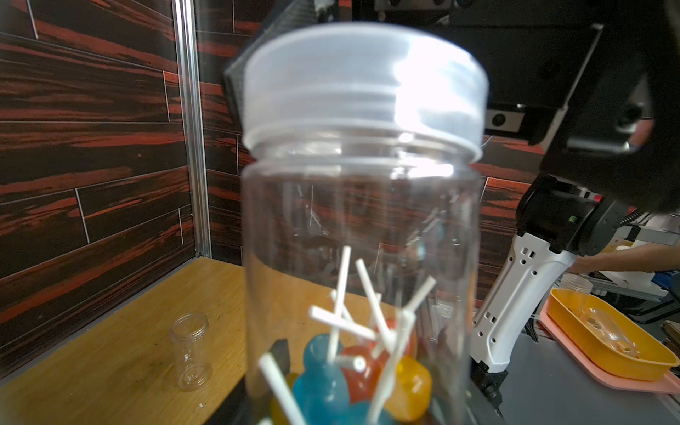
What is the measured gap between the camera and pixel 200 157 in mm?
704

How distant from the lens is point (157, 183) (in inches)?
24.10

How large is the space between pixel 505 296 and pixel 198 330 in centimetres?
47.8

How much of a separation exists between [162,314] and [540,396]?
82.8 cm

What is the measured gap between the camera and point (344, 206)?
0.208ft

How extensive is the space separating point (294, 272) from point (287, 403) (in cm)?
3.2

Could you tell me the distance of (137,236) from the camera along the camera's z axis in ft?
1.899

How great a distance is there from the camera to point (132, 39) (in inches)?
20.17

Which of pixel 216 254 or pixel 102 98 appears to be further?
pixel 216 254

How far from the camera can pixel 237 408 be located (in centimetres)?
6.4

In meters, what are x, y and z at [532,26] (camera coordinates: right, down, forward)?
(0.071, -0.068, 0.091)

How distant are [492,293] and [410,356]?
360mm

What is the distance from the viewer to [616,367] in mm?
527

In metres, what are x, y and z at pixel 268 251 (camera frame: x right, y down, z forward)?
(-0.023, 0.010, 0.070)

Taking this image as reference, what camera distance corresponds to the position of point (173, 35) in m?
0.601

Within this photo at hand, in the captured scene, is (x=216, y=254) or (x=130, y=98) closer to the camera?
(x=130, y=98)

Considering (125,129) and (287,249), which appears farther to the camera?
(125,129)
